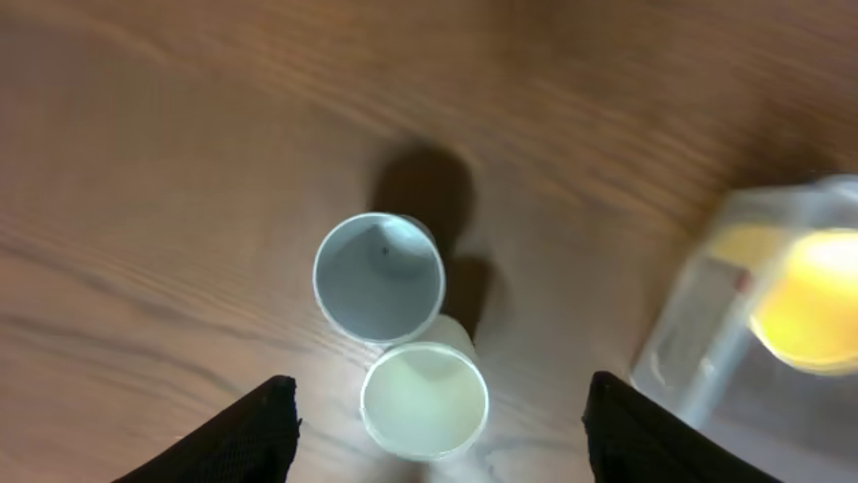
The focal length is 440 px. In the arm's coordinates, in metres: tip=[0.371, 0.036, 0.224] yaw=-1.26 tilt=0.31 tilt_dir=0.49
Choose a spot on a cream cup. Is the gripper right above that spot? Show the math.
Cream cup: at (425, 397)
Going straight down, the gripper lands at: (449, 239)
Gap right in the picture: about -0.014 m
Gap up in the picture: about -0.110 m
Picture right, in the arm's axes = (cos(yaw), sin(yaw)) = (cos(-1.26), sin(-1.26)) = (0.306, -0.952)
Picture up, in the arm's axes = (-sin(yaw), cos(yaw)) = (0.952, 0.306)
Move = gap right * picture right + gap up * picture up = -0.014 * (0.306, -0.952) + (-0.110) * (0.952, 0.306) = (-0.109, -0.020) m
Target = tip + move = (0.371, 0.036) + (-0.109, -0.020) = (0.262, 0.016) m
Length of the move = sqrt((-0.109)^2 + (-0.020)^2) = 0.111 m
Lined up (within 0.02 m)? 0.111 >= 0.02, so no
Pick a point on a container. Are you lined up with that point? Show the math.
Container: at (717, 337)
Going straight down, the gripper lands at: (449, 239)
Gap right in the picture: about 0.145 m
Gap up in the picture: about -0.035 m
Picture right, in the arm's axes = (cos(yaw), sin(yaw)) = (cos(-1.26), sin(-1.26)) = (0.306, -0.952)
Picture up, in the arm's axes = (-sin(yaw), cos(yaw)) = (0.952, 0.306)
Move = gap right * picture right + gap up * picture up = 0.145 * (0.306, -0.952) + (-0.035) * (0.952, 0.306) = (0.011, -0.149) m
Target = tip + move = (0.371, 0.036) + (0.011, -0.149) = (0.382, -0.113) m
Length of the move = sqrt(0.011^2 + (-0.149)^2) = 0.149 m
Lined up (within 0.02 m)? 0.149 >= 0.02, so no
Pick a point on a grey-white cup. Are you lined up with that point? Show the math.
Grey-white cup: at (378, 274)
Going straight down, the gripper lands at: (449, 239)
Gap right in the picture: about -0.054 m
Gap up in the picture: about -0.029 m
Picture right, in the arm's axes = (cos(yaw), sin(yaw)) = (cos(-1.26), sin(-1.26)) = (0.306, -0.952)
Picture up, in the arm's axes = (-sin(yaw), cos(yaw)) = (0.952, 0.306)
Move = gap right * picture right + gap up * picture up = -0.054 * (0.306, -0.952) + (-0.029) * (0.952, 0.306) = (-0.044, 0.043) m
Target = tip + move = (0.371, 0.036) + (-0.044, 0.043) = (0.327, 0.079) m
Length of the move = sqrt((-0.044)^2 + 0.043^2) = 0.062 m
Lined up (within 0.02 m)? 0.062 >= 0.02, so no
